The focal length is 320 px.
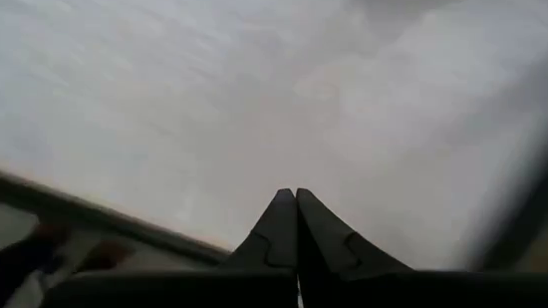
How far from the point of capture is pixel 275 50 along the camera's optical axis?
18.7 centimetres

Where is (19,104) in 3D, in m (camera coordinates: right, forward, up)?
(-0.152, 0.185, 0.030)

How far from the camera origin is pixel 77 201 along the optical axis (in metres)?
0.208

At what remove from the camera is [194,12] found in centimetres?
17.8

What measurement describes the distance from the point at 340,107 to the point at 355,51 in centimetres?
3.3

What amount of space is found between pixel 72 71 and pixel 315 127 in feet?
0.485

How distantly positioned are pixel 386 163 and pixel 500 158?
0.253ft

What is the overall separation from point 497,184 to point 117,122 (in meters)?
0.252

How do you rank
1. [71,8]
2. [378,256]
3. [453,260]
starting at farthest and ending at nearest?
[453,260] > [71,8] > [378,256]

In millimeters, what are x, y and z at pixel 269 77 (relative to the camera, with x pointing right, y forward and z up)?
(-3, 191, 45)

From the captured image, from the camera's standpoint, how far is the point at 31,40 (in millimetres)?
176

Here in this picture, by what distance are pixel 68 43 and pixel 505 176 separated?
0.943 ft

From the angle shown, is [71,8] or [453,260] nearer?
[71,8]

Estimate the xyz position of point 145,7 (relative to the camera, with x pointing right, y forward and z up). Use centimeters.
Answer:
(-7.2, 17.6, 8.2)

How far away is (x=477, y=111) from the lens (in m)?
0.206

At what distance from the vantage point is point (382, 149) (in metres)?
0.209

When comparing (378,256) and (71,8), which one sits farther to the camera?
(71,8)

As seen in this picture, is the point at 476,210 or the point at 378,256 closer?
the point at 378,256

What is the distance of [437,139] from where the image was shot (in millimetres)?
210

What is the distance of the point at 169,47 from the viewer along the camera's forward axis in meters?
0.183

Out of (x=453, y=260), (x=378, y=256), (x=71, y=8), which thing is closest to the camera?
(x=378, y=256)

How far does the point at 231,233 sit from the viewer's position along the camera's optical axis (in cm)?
22.1

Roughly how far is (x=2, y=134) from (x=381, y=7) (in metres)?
0.237
